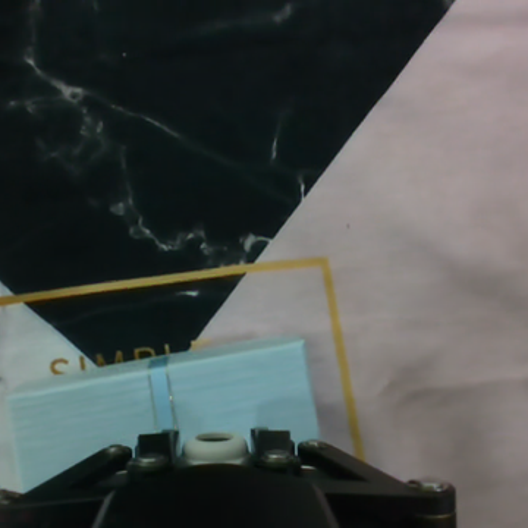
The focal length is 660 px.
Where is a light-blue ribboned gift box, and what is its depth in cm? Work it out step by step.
Location: (232, 387)
Endpoints: (13, 438), (310, 384)
Span in the image = √((310 - 13)² + (438 - 384)²) = 302 px
True span ≈ 15.4 cm
Distance = focal length × true span / span in the image = 660 × 15.4 / 302 = 33.7 cm
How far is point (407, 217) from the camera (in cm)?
40.9
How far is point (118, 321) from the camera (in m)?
0.401
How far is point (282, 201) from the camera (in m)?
0.405
